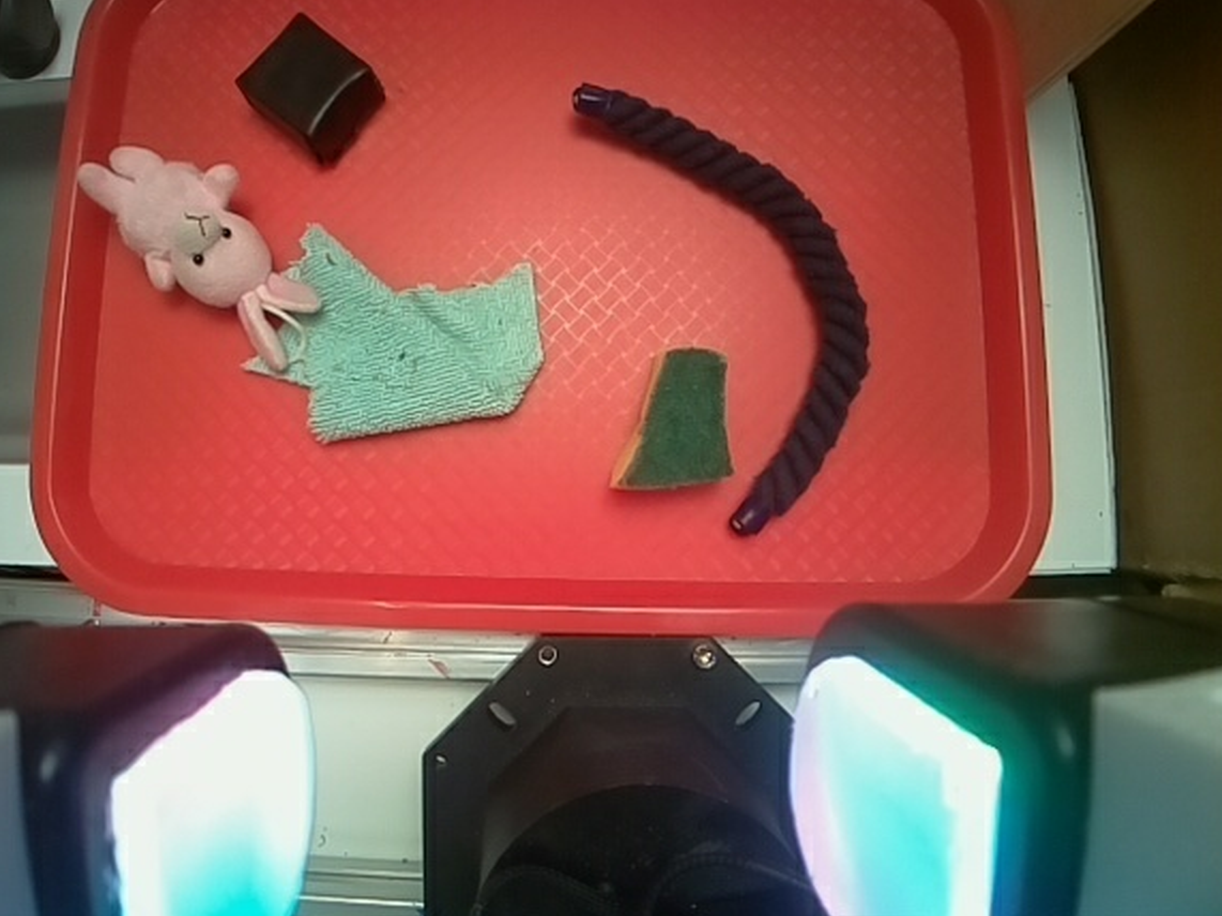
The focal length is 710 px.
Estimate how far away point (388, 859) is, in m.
0.277
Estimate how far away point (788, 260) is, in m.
0.290
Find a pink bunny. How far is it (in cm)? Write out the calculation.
Pixel: (167, 204)
Edges: (133, 145), (284, 348)
Apparent size = √((284 - 133)² + (348 - 145)²) = 253 px
Physical size ≈ 10.3 cm
Distance = focal length × physical size / apparent size = 710 × 10.3 / 253 = 28.9 cm
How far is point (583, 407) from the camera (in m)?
0.288
